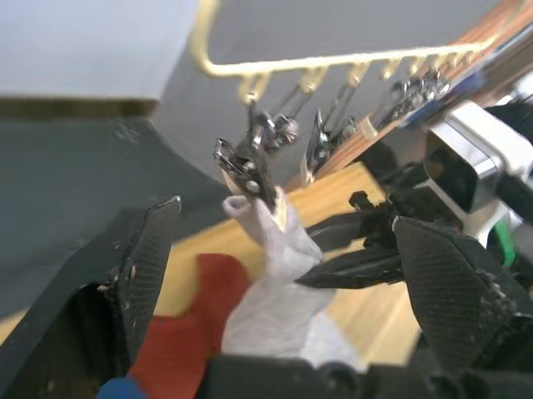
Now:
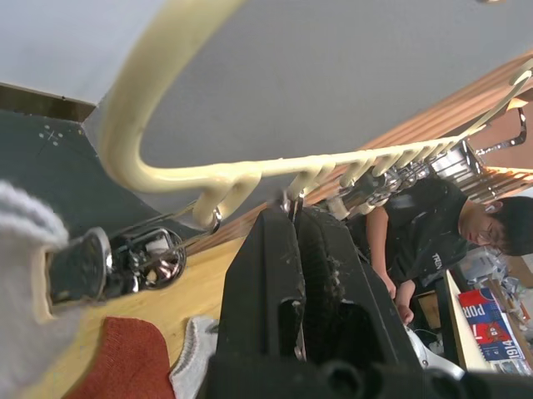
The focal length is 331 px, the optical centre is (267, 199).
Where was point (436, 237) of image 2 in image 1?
hidden
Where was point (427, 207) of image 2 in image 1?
hidden
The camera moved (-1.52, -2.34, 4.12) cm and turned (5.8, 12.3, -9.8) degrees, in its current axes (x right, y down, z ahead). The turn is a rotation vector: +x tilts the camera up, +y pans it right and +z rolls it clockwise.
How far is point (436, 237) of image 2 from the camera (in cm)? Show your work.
In image 1: hidden, so can't triangulate
Depth ≈ 110.8 cm
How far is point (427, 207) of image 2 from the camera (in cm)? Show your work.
In image 1: hidden, so can't triangulate
Depth ≈ 109.6 cm
